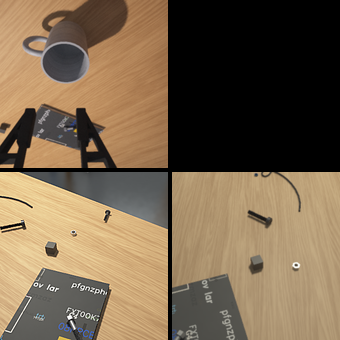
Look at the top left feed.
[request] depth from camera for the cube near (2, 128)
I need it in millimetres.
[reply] 458 mm
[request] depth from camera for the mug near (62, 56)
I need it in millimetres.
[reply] 323 mm
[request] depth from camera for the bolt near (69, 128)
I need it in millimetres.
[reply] 464 mm
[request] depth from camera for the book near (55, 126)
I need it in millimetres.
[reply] 469 mm
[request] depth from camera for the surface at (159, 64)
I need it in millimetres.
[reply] 357 mm
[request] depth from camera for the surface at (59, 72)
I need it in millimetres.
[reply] 276 mm
